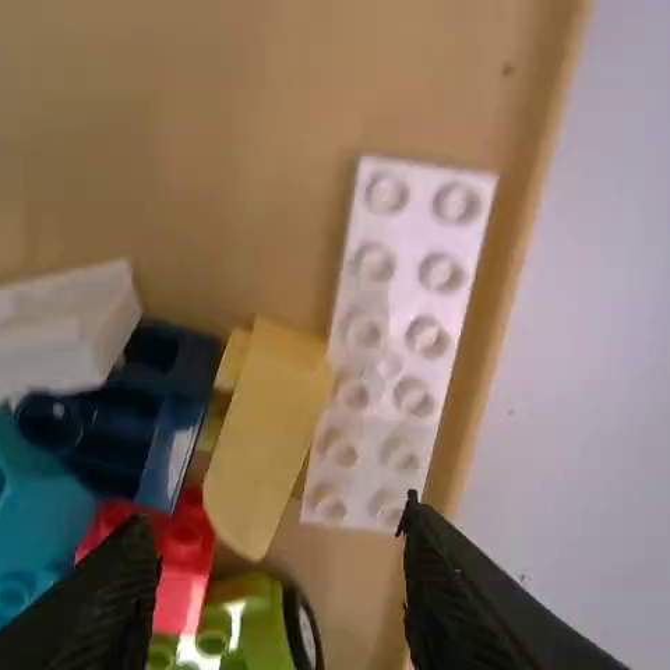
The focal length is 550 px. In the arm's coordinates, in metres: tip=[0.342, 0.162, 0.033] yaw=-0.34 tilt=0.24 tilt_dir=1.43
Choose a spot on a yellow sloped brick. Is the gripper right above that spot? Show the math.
Yellow sloped brick: at (265, 443)
Going straight down, the gripper lands at: (285, 465)
Gap right in the image: about -0.004 m
Gap up in the image: about 0.006 m
Image right, in the arm's axes = (cos(yaw), sin(yaw)) = (cos(-0.34), sin(-0.34)) = (0.943, -0.333)
Image up, in the arm's axes = (-sin(yaw), cos(yaw)) = (0.333, 0.943)
Move = gap right * image right + gap up * image up = -0.004 * (0.943, -0.333) + 0.006 * (0.333, 0.943) = (-0.002, 0.007) m
Target = tip + move = (0.342, 0.162) + (-0.002, 0.007) = (0.340, 0.169) m
Distance to move = sqrt((-0.002)^2 + 0.007^2) = 0.007 m
Lined up (within 0.02 m)? 0.007 < 0.02, so yes
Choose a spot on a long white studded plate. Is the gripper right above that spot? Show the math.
Long white studded plate: at (401, 342)
Going straight down, the gripper lands at: (285, 465)
Gap right in the image: about 0.029 m
Gap up in the image: about 0.024 m
Image right, in the arm's axes = (cos(yaw), sin(yaw)) = (cos(-0.34), sin(-0.34)) = (0.943, -0.333)
Image up, in the arm's axes = (-sin(yaw), cos(yaw)) = (0.333, 0.943)
Move = gap right * image right + gap up * image up = 0.029 * (0.943, -0.333) + 0.024 * (0.333, 0.943) = (0.035, 0.013) m
Target = tip + move = (0.342, 0.162) + (0.035, 0.013) = (0.377, 0.175) m
Distance to move = sqrt(0.035^2 + 0.013^2) = 0.037 m
Lined up (within 0.02 m)? 0.037 >= 0.02, so no
